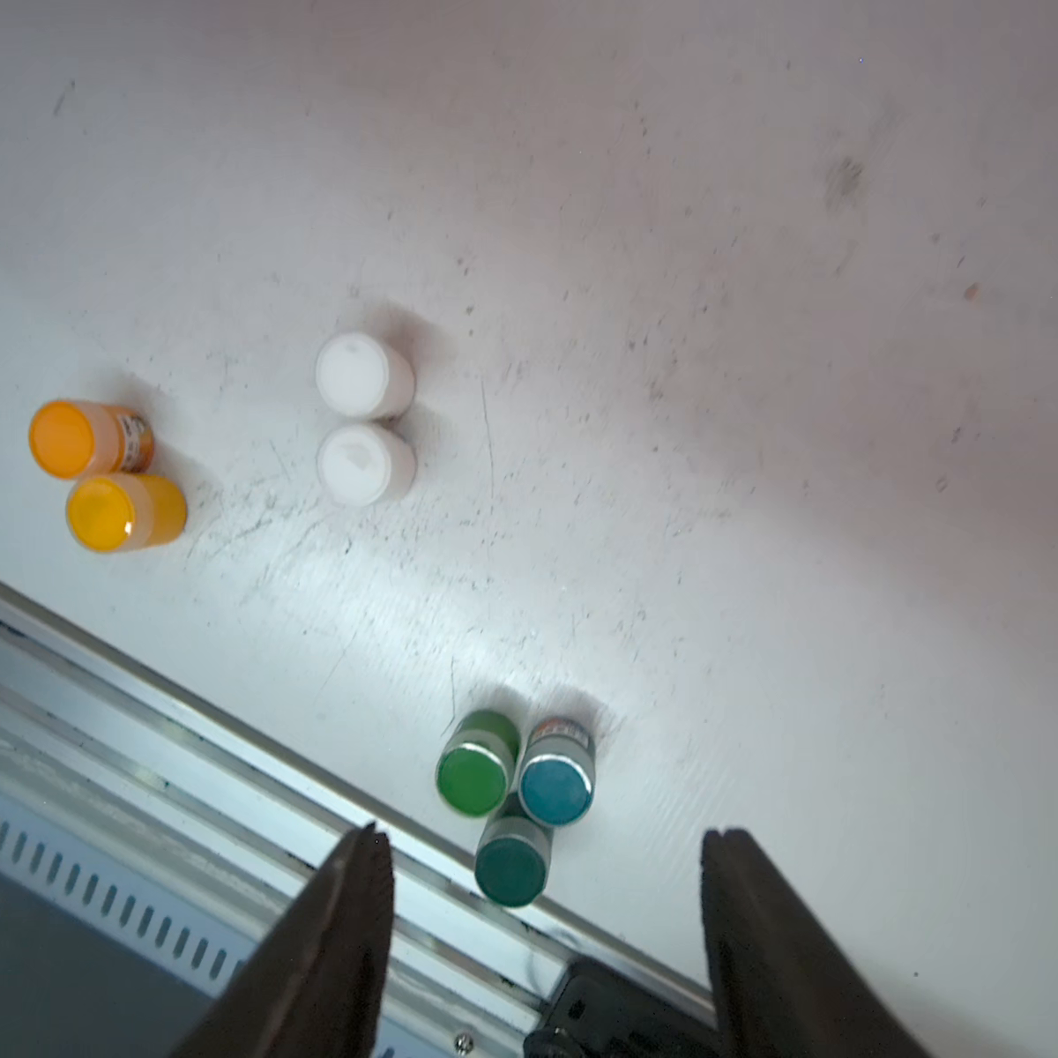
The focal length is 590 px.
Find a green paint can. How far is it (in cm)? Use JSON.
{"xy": [512, 857], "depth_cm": 25.8}
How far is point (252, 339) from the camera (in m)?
0.286
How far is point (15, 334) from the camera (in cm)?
29.5
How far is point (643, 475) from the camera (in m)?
0.277
